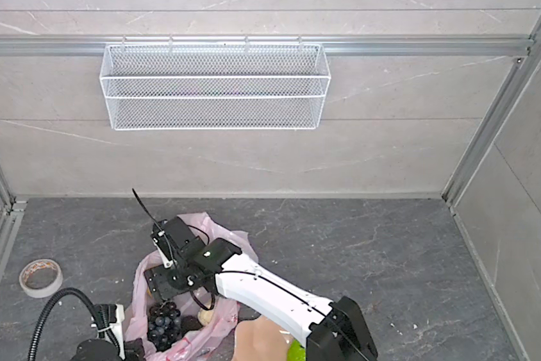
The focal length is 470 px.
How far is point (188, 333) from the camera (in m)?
0.85
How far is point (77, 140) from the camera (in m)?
1.12
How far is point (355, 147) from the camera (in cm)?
114.6
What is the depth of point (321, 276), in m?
1.08
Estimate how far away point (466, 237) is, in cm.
121.5
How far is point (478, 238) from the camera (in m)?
1.19
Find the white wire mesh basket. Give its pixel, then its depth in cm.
(145, 92), 95.6 cm
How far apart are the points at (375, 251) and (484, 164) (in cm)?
35.2
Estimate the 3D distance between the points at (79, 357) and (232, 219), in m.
0.64
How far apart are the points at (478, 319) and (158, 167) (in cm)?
81.3
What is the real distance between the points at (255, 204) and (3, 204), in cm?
66.9
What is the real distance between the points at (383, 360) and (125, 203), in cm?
71.7
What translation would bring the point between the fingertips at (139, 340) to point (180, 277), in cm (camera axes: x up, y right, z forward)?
11.9, 7.7, -3.2
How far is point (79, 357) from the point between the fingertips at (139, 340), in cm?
22.9
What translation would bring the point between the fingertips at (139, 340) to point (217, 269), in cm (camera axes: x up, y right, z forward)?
14.0, 14.1, -14.1
